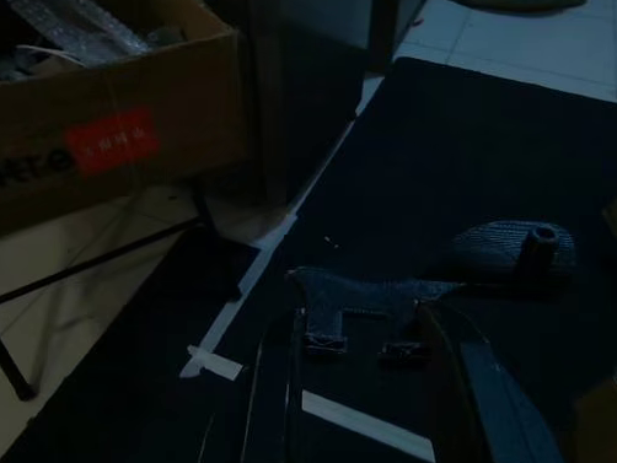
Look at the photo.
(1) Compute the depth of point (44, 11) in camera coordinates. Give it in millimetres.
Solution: 589 mm.
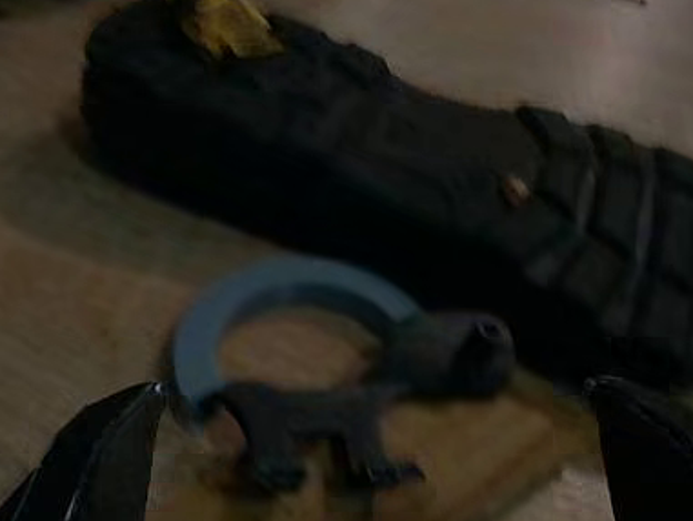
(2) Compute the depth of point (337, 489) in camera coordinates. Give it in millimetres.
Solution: 138 mm.
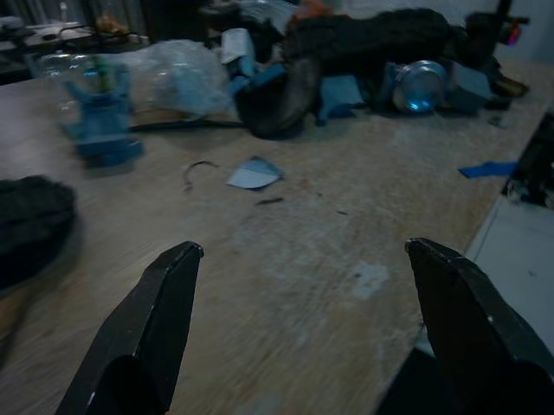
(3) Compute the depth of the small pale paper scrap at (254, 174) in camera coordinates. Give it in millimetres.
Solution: 343 mm.
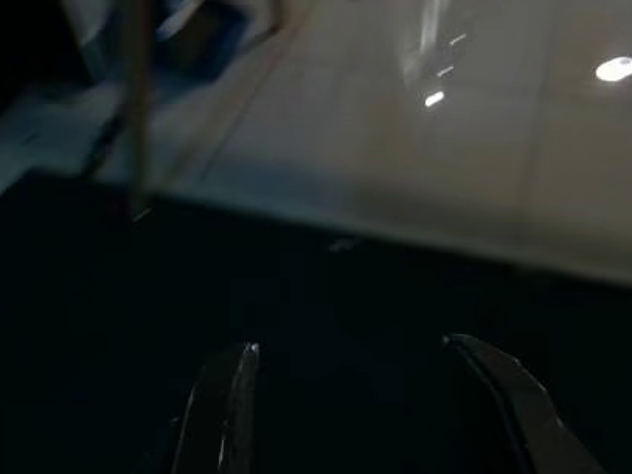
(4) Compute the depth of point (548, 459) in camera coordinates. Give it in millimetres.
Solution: 74 mm.
